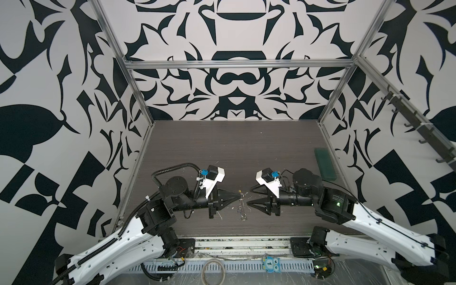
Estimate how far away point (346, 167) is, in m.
1.030
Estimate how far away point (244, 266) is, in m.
0.719
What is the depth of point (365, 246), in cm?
55.2
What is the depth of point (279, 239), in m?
0.788
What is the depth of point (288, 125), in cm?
125.4
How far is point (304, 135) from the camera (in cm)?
119.0
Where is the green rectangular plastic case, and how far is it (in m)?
(327, 170), 0.976 m
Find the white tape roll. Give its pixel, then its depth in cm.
(212, 259), 72.4 cm
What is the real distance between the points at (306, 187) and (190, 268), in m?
0.580
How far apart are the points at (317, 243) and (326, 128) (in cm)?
83.2
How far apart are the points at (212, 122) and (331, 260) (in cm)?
97.1
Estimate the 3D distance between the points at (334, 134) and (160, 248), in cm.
111.8
